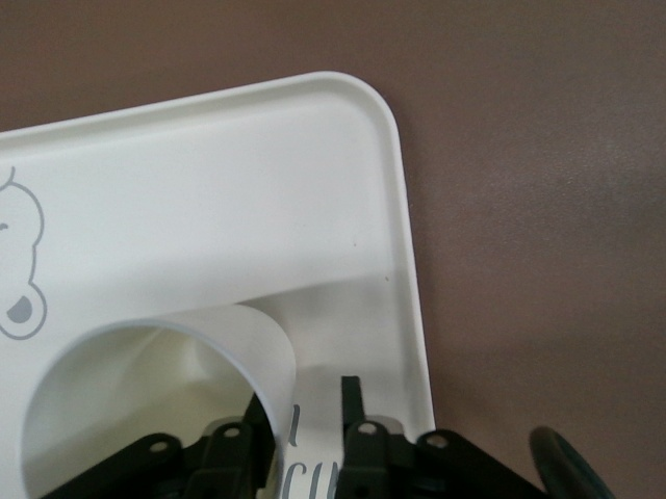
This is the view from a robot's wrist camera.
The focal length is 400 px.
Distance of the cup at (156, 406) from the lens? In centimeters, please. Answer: approximately 17.5cm
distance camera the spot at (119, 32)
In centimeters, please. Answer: approximately 20.1cm
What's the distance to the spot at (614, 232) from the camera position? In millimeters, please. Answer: approximately 174mm
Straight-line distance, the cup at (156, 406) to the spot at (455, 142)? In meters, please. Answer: approximately 0.177m
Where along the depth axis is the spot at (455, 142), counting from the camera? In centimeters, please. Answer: approximately 18.2cm
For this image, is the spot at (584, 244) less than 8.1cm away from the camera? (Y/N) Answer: N
